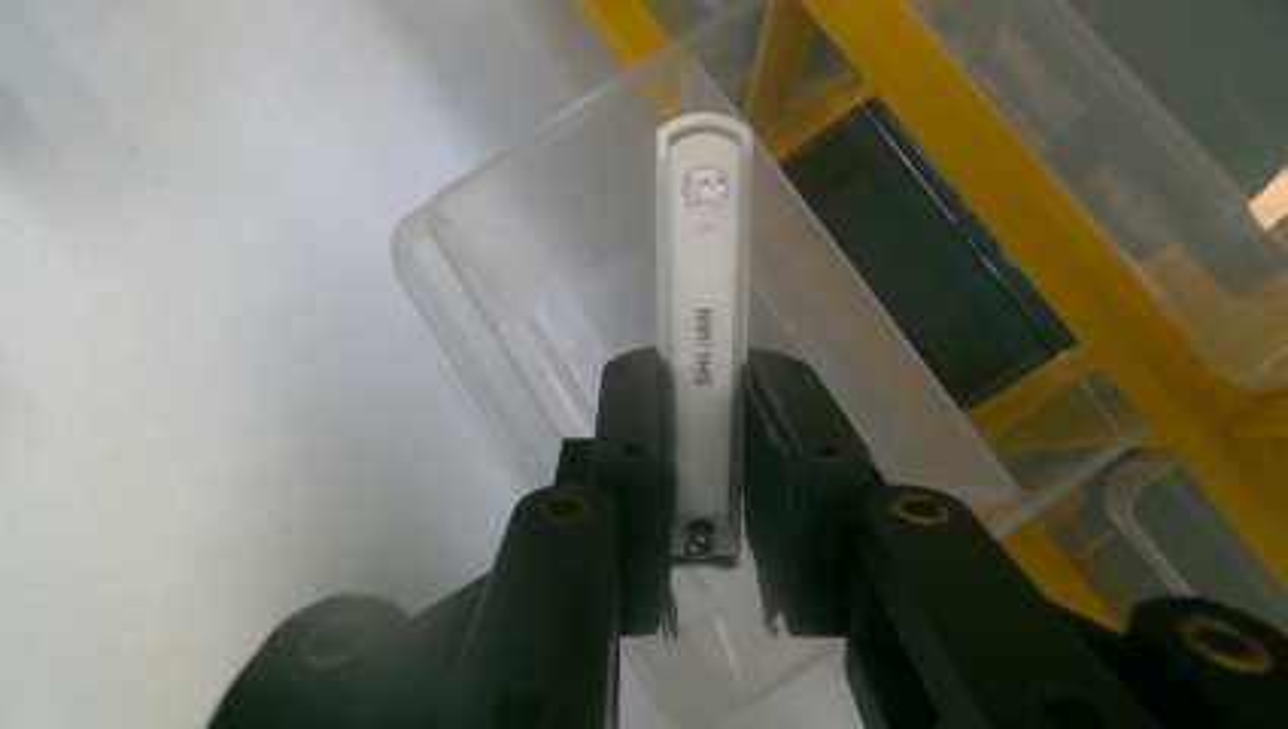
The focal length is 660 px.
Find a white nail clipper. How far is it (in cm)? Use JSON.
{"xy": [703, 141], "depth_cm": 8.5}
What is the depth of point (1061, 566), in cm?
19.4
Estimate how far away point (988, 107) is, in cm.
11.8
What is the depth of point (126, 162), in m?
0.256
